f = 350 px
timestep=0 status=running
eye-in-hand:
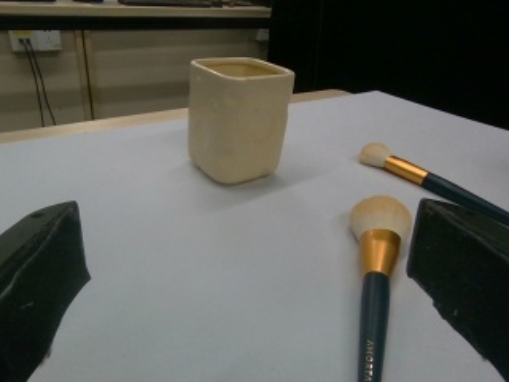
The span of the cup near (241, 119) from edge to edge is 97 millimeters.
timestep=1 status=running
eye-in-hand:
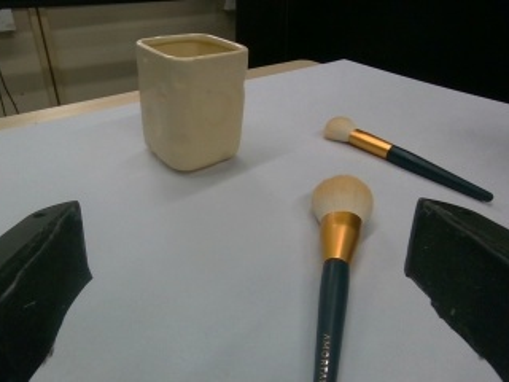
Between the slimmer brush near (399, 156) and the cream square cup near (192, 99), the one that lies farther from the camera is the slimmer brush.
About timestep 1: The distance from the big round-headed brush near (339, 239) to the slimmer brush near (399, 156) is 174 millimeters.
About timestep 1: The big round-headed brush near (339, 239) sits 233 millimeters from the camera.
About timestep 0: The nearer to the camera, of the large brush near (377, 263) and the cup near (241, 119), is the large brush.
